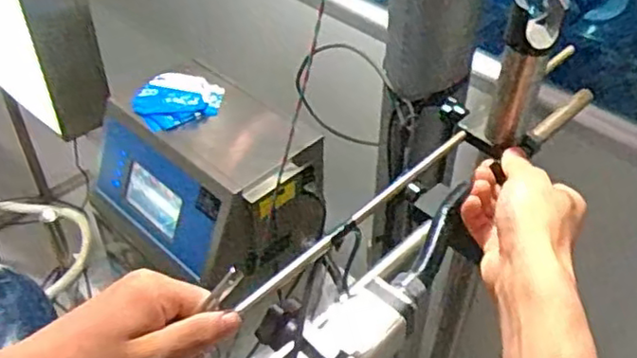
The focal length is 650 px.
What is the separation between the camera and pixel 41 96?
6.633ft

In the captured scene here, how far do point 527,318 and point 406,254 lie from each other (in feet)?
0.69

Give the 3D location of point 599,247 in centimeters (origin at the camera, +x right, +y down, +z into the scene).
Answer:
(42.7, 10.4, 98.7)

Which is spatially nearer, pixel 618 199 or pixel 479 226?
pixel 479 226

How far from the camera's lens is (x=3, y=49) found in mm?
1924

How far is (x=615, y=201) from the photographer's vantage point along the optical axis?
3.095ft

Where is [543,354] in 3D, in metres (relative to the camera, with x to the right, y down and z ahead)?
(0.125, 0.098, 0.362)

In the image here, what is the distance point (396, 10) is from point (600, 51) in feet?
1.68

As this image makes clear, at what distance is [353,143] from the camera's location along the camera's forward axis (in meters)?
1.12

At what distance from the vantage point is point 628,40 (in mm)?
1092

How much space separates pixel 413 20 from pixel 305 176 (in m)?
0.43

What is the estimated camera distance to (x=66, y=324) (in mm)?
370

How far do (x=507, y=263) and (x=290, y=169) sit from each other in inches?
29.23

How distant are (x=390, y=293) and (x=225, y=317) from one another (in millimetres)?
189

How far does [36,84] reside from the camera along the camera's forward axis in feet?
6.64

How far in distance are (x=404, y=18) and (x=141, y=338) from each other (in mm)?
541

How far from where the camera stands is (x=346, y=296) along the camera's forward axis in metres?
0.56

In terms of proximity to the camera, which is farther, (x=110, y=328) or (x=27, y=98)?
(x=27, y=98)

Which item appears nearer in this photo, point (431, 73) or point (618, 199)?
point (431, 73)

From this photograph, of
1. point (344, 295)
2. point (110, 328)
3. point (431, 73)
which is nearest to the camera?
point (110, 328)

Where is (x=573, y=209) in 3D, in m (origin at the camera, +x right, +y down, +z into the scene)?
(0.170, 0.021, 0.434)

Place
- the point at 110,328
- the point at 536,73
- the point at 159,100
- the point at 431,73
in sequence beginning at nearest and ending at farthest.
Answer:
the point at 110,328 < the point at 536,73 < the point at 431,73 < the point at 159,100

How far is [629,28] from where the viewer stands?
1.08m
